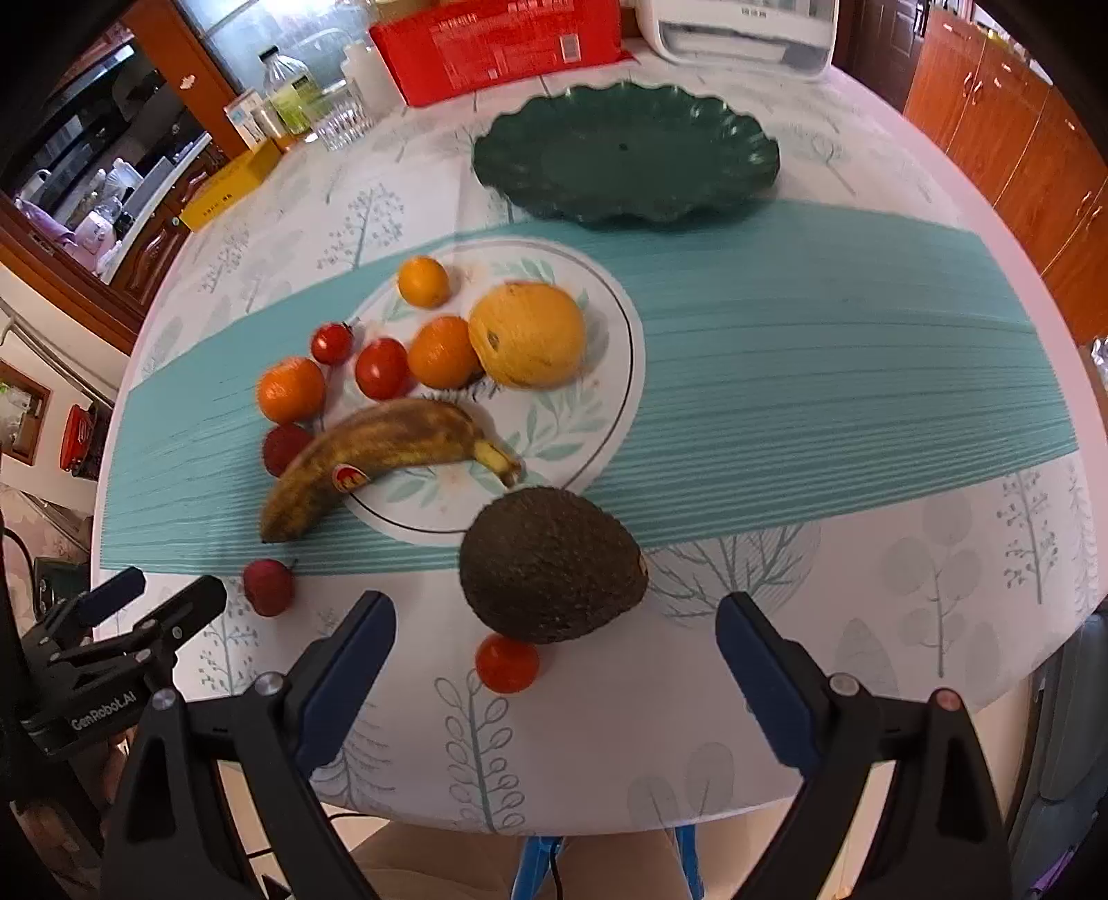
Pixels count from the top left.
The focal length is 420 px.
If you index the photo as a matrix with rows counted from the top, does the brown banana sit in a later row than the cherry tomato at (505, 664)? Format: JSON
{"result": "no"}
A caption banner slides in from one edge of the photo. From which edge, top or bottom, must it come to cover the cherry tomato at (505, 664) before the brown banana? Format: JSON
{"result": "bottom"}
